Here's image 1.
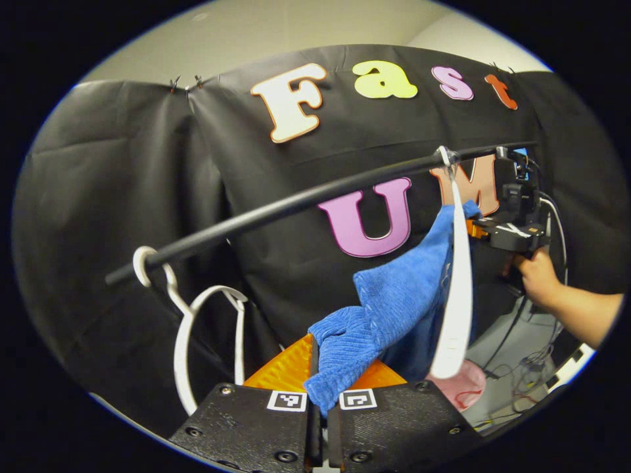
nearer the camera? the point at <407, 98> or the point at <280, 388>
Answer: The point at <280, 388>.
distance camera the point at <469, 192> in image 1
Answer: 59.8 centimetres.
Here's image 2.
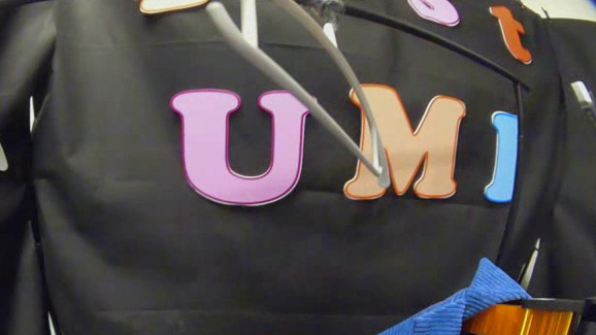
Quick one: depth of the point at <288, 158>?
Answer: 72.2 centimetres.
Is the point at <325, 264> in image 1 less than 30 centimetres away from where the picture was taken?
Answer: No.
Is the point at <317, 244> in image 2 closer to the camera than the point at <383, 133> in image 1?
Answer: No.
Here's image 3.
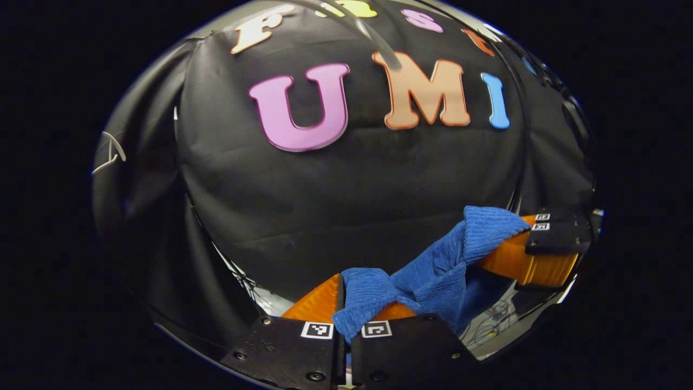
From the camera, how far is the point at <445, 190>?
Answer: 56.4 centimetres.
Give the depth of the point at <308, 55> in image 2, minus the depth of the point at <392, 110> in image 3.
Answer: 29.5 centimetres.
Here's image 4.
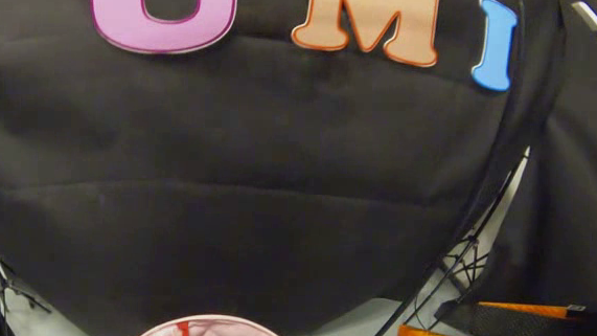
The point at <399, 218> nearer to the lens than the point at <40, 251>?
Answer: No.
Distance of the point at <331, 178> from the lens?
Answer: 73.1 centimetres.
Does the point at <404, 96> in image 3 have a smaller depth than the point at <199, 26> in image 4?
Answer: Yes.
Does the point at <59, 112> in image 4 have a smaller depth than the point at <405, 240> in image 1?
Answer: Yes.
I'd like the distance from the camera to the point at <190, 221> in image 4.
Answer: 65.7 centimetres.
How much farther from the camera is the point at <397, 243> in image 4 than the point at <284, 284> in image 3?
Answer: 18.2 centimetres.
